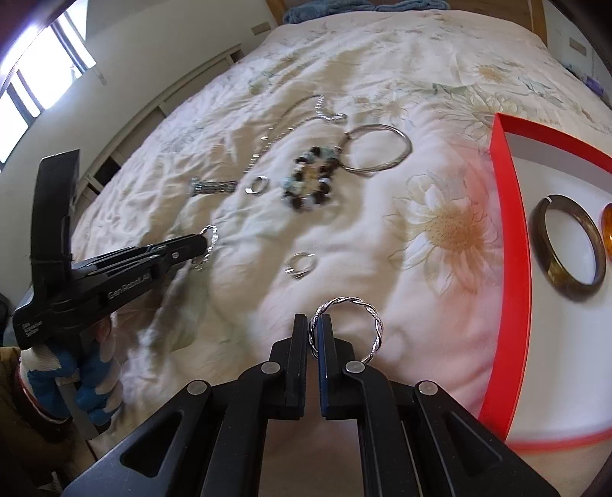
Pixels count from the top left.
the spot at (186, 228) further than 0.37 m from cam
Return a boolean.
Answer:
false
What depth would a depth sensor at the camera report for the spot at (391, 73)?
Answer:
0.253 m
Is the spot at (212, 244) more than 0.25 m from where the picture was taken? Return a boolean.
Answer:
false
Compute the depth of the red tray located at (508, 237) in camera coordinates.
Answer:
0.096 m
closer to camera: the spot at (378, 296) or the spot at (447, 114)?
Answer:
the spot at (378, 296)
